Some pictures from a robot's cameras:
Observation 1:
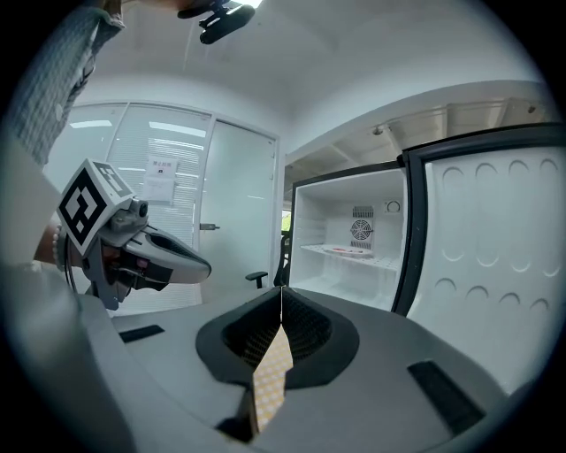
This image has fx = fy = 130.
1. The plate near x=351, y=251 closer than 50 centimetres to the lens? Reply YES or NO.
YES
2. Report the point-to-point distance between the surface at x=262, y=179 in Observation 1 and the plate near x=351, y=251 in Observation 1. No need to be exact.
Close to 157 centimetres.
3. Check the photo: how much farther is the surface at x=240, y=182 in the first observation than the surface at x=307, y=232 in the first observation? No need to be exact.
Looks like 100 centimetres.
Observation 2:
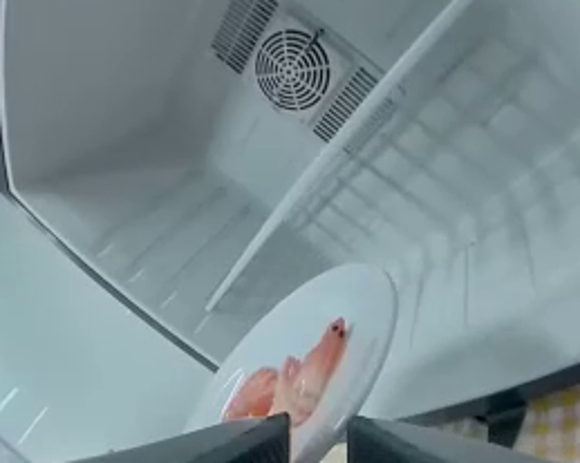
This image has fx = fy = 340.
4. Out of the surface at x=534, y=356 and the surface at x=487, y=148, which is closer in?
The surface at x=534, y=356, I think.
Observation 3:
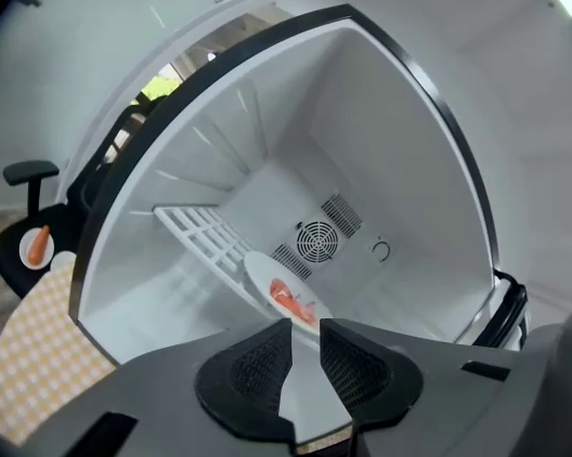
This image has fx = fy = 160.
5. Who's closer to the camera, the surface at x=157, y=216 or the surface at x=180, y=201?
The surface at x=157, y=216, I think.
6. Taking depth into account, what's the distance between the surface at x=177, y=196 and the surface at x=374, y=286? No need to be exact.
That's roughly 38 centimetres.
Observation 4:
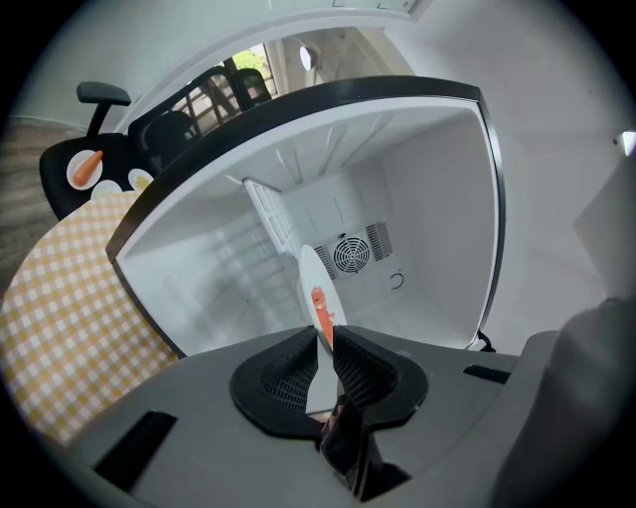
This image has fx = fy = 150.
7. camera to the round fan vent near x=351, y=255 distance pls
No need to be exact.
Around 32 centimetres.
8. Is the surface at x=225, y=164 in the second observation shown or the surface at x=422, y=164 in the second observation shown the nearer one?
Going with the surface at x=422, y=164 in the second observation shown.
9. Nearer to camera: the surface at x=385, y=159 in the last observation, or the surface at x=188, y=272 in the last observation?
I'd say the surface at x=188, y=272 in the last observation.
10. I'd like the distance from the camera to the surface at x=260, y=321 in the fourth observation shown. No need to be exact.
Maybe 32 centimetres.
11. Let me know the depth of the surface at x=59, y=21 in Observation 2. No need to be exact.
The depth is 21 centimetres.
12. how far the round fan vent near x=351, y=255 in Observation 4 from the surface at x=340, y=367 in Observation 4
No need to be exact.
Best guess: 24 centimetres.
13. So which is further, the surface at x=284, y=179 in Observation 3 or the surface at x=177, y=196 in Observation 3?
I'd go with the surface at x=284, y=179 in Observation 3.
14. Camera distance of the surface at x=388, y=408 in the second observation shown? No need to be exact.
Estimated at 25 centimetres.
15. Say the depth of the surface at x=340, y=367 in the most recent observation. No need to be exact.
I'd estimate 10 centimetres.
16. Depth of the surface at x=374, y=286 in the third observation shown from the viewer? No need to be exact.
It's 32 centimetres away.
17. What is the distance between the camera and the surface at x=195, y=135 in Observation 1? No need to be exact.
The depth is 119 centimetres.
